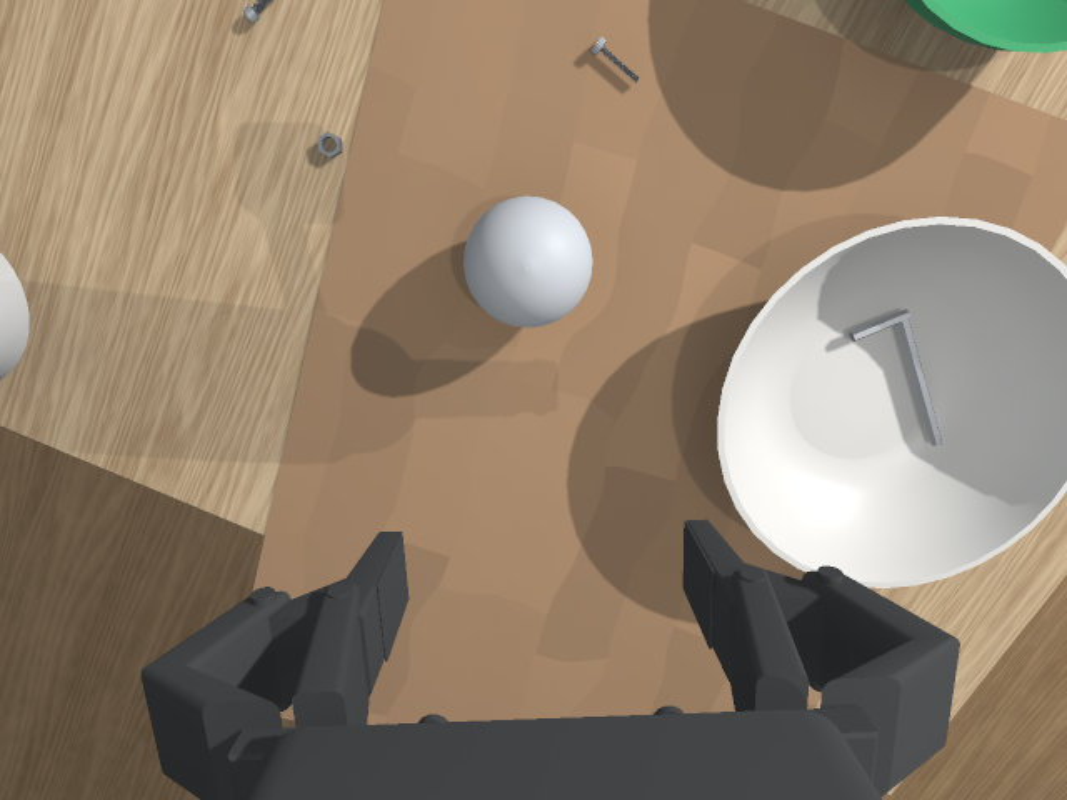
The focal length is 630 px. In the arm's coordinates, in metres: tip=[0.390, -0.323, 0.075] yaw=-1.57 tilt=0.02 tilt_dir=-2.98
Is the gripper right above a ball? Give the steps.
Ball: at (527, 262)
Spot straight below the gripper: (536, 388)
Error right in the picture ~ -0.001 m
Error up in the picture ~ 0.067 m
Picture right, in the arm's axes = (cos(yaw), sin(yaw)) = (cos(-1.57), sin(-1.57)) = (0.001, -1.000)
Picture up, in the arm's axes = (-sin(yaw), cos(yaw)) = (1.000, 0.001)
Move = error right * picture right + error up * picture up = -0.001 * (0.001, -1.000) + 0.067 * (1.000, 0.001) = (0.067, 0.001) m
Goal = tip + move = (0.390, -0.323) + (0.067, 0.001) = (0.457, -0.322) m
Length of the move = sqrt(0.067**2 + 0.001**2) = 0.067 m
Lined up (within 0.02 m)? 0.067 >= 0.02, so no
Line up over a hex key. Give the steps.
Hex key: at (912, 362)
Spot straight below the gripper: (536, 388)
Error right in the picture ~ 0.186 m
Error up in the picture ~ 0.008 m
Picture right, in the arm's axes = (cos(yaw), sin(yaw)) = (cos(-1.57), sin(-1.57)) = (0.001, -1.000)
Picture up, in the arm's axes = (-sin(yaw), cos(yaw)) = (1.000, 0.001)
Move = error right * picture right + error up * picture up = 0.186 * (0.001, -1.000) + 0.008 * (1.000, 0.001) = (0.008, -0.186) m
Goal = tip + move = (0.390, -0.323) + (0.008, -0.186) = (0.398, -0.509) m
Length of the move = sqrt(0.008**2 + (-0.186)**2) = 0.186 m
Lined up before moving (within 0.02 m)? 0.186 >= 0.02, so no
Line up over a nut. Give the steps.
Nut: at (322, 145)
Spot straight below the gripper: (536, 388)
Error right in the picture ~ -0.094 m
Error up in the picture ~ 0.121 m
Picture right, in the arm's axes = (cos(yaw), sin(yaw)) = (cos(-1.57), sin(-1.57)) = (0.001, -1.000)
Picture up, in the arm's axes = (-sin(yaw), cos(yaw)) = (1.000, 0.001)
Move = error right * picture right + error up * picture up = -0.094 * (0.001, -1.000) + 0.121 * (1.000, 0.001) = (0.121, 0.094) m
Goal = tip + move = (0.390, -0.323) + (0.121, 0.094) = (0.511, -0.229) m
Length of the move = sqrt(0.121**2 + 0.094**2) = 0.153 m
Lined up before moving (within 0.02 m)? 0.153 >= 0.02, so no
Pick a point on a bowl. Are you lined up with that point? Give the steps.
Bowl: at (859, 415)
Spot straight below the gripper: (536, 388)
Error right in the picture ~ 0.166 m
Error up in the picture ~ -0.021 m
Picture right, in the arm's axes = (cos(yaw), sin(yaw)) = (cos(-1.57), sin(-1.57)) = (0.001, -1.000)
Picture up, in the arm's axes = (-sin(yaw), cos(yaw)) = (1.000, 0.001)
Move = error right * picture right + error up * picture up = 0.166 * (0.001, -1.000) + (-0.021) * (1.000, 0.001) = (-0.021, -0.166) m
Goal = tip + move = (0.390, -0.323) + (-0.021, -0.166) = (0.369, -0.489) m
Length of the move = sqrt((-0.021)**2 + (-0.166)**2) = 0.167 m
Lined up (within 0.02 m)? 0.167 >= 0.02, so no
